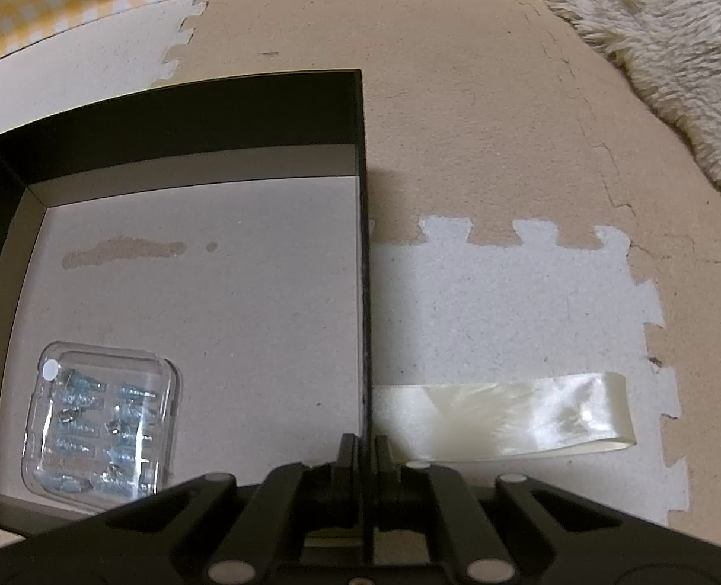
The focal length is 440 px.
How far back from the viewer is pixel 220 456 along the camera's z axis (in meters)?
0.165

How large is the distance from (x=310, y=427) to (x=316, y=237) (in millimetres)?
88

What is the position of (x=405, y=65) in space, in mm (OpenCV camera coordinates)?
(30, -155, 269)

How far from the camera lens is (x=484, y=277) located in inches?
7.90

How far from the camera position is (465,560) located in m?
0.052

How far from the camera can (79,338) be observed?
18.6 cm

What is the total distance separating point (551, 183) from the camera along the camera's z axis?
22.6 cm

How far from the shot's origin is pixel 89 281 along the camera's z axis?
200 mm

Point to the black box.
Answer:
(359, 222)

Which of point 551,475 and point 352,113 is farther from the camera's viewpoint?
point 352,113

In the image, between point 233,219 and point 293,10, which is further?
point 293,10

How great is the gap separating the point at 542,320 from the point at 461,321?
4.0 centimetres

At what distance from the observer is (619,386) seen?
0.550 ft

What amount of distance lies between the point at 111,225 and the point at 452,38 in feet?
0.868

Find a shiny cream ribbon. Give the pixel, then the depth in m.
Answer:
[504, 421], 0.168 m

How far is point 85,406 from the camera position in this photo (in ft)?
0.554

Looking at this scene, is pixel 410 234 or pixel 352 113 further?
pixel 410 234

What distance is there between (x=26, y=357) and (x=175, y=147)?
13.4 cm

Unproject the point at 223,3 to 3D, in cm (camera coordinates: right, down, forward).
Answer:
(-12.1, -26.2, 32.0)
